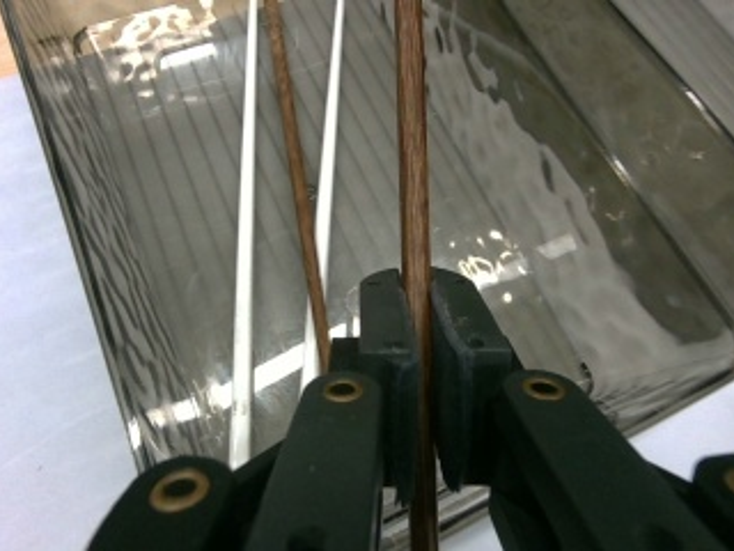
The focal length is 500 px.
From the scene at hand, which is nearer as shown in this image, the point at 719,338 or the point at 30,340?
the point at 719,338

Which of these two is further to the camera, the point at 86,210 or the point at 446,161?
the point at 446,161

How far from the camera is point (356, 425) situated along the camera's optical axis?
0.210 ft

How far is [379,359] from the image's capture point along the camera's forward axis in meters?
0.077

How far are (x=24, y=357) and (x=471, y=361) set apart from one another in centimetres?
18.6

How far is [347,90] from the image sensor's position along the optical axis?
0.243 meters

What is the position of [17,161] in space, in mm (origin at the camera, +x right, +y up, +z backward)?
(-153, 50, -218)

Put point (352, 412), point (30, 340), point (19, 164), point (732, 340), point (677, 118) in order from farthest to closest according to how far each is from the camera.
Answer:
1. point (19, 164)
2. point (30, 340)
3. point (677, 118)
4. point (732, 340)
5. point (352, 412)

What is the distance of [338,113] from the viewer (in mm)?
237

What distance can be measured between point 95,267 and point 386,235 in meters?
0.119

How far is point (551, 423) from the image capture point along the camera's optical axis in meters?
0.063

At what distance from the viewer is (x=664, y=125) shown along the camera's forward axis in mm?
176

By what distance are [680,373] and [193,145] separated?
208 millimetres

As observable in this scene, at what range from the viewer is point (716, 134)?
0.160 meters

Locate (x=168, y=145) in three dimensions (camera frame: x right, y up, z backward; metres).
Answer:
(-0.089, 0.058, -0.223)

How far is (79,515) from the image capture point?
0.561 feet

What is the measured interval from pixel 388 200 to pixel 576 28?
0.100 m

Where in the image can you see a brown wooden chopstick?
[411,173]
